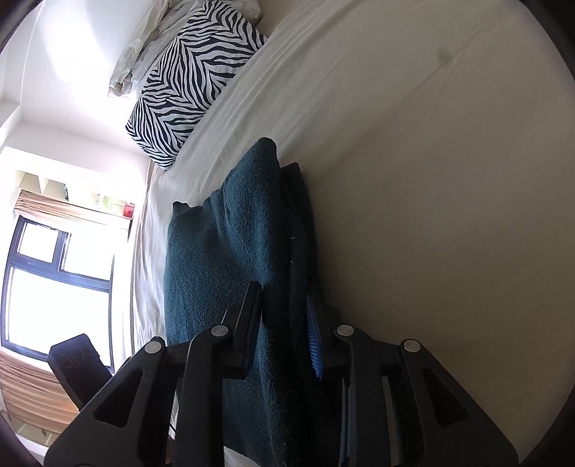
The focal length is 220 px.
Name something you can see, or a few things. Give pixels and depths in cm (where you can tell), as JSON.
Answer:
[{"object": "teal knit sweater", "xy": [230, 258]}, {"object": "beige bed", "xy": [413, 180], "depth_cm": 11.2}]

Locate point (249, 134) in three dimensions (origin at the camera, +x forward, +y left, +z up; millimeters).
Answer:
(271, 44, 126)

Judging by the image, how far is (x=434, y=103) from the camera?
10.3cm

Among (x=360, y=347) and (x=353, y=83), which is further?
(x=353, y=83)

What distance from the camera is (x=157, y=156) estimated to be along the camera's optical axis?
687 mm

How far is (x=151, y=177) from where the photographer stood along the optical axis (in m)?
0.973

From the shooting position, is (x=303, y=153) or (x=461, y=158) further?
(x=303, y=153)

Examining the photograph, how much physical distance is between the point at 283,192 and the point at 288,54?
235 millimetres

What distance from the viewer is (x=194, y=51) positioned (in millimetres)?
426

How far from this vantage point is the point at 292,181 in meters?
0.177

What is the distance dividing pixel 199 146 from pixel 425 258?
0.473 meters

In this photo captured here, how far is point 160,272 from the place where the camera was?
0.461 m

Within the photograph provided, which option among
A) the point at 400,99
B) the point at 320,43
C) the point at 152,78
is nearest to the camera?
the point at 400,99

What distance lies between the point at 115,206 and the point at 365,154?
2816mm

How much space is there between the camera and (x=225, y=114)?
0.367 m

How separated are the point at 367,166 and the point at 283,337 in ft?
0.393

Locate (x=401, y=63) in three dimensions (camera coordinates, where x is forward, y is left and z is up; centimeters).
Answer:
(12.1, -9.7, 13.6)

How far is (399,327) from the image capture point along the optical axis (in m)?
0.102
